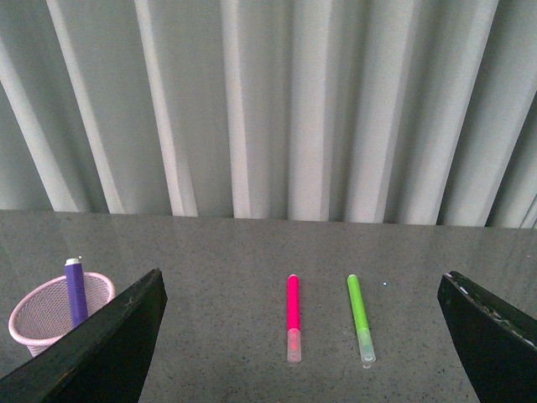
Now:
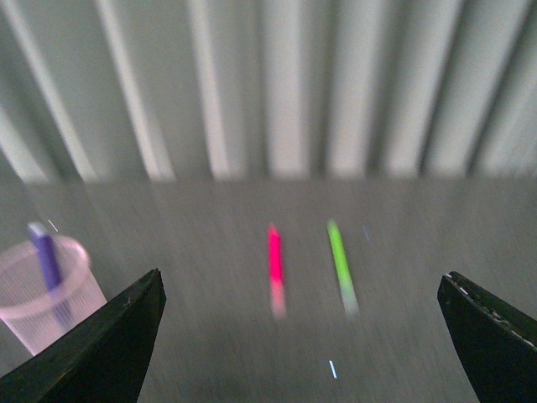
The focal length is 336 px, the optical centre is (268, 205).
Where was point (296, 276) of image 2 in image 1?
[313, 323]
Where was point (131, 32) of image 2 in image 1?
[171, 83]
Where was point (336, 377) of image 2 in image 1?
out of view
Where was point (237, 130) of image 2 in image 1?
[260, 175]
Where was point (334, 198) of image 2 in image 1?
[352, 246]
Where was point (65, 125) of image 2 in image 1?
[101, 163]
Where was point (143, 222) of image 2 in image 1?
[164, 259]
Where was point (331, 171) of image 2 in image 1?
[350, 219]
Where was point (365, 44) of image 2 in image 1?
[386, 102]
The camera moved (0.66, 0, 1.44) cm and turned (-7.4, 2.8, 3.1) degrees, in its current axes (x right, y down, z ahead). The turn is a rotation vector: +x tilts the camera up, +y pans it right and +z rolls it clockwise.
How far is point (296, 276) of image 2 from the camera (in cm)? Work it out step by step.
Match in image 1: (313, 323)
Lens distortion: small
Without the rotation = (313, 323) rotated by (7.4, -2.8, -3.1) degrees = (300, 274)
Shift in x = 300 − 296 = 4 px, too small to triangulate
Depth by eye ≈ 43.7 cm
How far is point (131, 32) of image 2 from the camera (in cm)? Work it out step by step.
Match in image 1: (171, 83)
Lens distortion: small
Without the rotation = (171, 83) rotated by (7.4, -2.8, -3.1) degrees = (138, 35)
Shift in x = 138 − 131 = 7 px, too small to triangulate
Depth by eye ≈ 47.7 cm
